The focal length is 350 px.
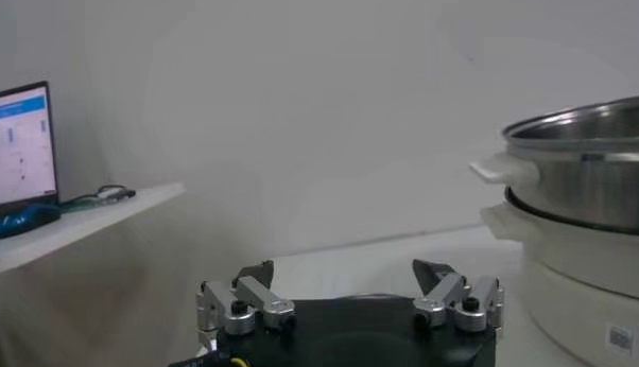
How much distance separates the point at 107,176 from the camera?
79.8 centimetres

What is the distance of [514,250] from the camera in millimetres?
567

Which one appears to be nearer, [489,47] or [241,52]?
[489,47]

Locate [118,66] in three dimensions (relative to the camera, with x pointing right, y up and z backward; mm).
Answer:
(-427, 248, -743)

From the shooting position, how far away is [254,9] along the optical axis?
67.8 cm

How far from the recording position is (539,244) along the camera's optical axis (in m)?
0.33

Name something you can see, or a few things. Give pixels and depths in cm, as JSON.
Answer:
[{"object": "steamer", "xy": [593, 189], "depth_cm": 26.8}, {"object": "laptop", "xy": [20, 146], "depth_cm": 69.6}]

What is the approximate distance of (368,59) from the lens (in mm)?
666

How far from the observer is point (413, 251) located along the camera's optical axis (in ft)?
2.11

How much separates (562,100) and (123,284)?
1.03 metres

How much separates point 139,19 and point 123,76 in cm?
12.3

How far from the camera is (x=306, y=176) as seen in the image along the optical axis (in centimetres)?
73.0

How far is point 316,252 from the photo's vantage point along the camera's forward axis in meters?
0.73

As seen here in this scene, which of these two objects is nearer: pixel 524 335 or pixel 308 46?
pixel 524 335

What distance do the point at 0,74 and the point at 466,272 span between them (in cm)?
104.8

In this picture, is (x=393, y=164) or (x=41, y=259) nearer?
(x=393, y=164)

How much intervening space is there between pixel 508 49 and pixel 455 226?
13.75 inches

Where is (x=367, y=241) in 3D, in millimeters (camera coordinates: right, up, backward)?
(103, -122, -736)
